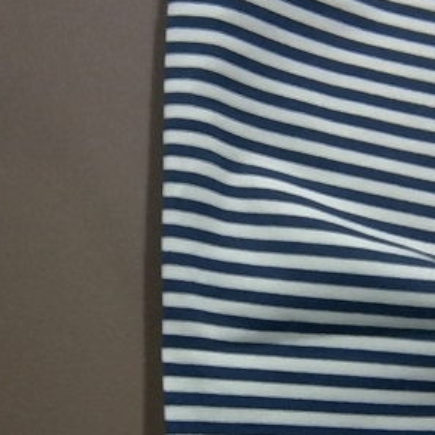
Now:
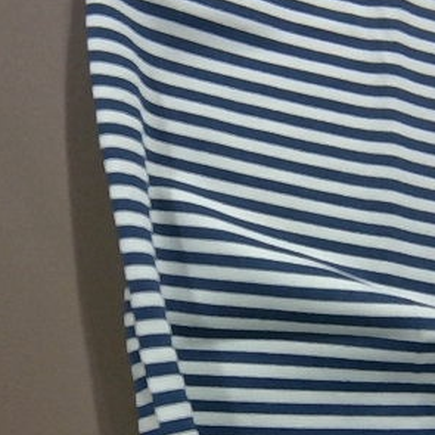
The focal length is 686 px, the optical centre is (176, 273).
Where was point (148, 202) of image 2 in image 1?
[236, 188]
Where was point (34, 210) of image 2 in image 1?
[118, 197]
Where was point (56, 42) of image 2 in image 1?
[140, 20]
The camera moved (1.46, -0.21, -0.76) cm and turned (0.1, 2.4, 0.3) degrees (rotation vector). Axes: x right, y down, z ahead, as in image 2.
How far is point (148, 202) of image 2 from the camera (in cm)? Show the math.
Same point in image 1: (236, 188)
Lens distortion: small
With the camera's turn undone = (236, 188) rotated by (-0.1, -2.4, -0.3) degrees = (207, 189)
Parallax in x = 207 - 148 = 59 px
Pixels from centre = 207 - 176 = 31 px
Depth = (focal length * move right - pixels from centre * move ahead) / parallax = (686 * 1.46 - 31 * (-0.76)) / 59 = (1001.56 - (-23.56)) / 59 = 1025.12 / 59 = 17.4 cm
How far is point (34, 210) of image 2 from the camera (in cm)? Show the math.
Same point in image 1: (118, 197)
Lens distortion: small
With the camera's turn undone = (118, 197) rotated by (-0.1, -2.4, -0.3) degrees = (89, 198)
Parallax in x = 89 - 34 = 55 px
Pixels from centre = 89 - 176 = -87 px
Depth = (focal length * move right - pixels from centre * move ahead) / parallax = (686 * 1.46 - (-87) * (-0.76)) / 55 = (1001.56 - 66.12) / 55 = 935.44 / 55 = 17.0 cm
